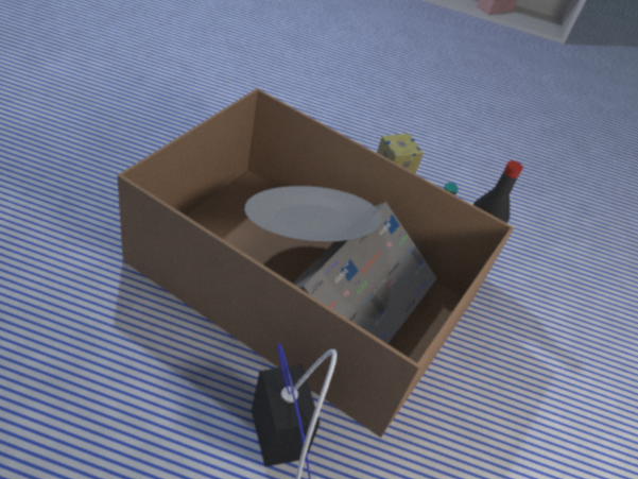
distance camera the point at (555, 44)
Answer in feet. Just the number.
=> 7
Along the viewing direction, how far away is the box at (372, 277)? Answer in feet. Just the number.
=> 4
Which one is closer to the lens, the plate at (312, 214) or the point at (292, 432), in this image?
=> point at (292, 432)
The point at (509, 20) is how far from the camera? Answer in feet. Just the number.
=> 8
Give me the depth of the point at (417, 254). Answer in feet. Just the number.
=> 4
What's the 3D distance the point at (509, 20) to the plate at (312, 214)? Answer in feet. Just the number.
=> 5
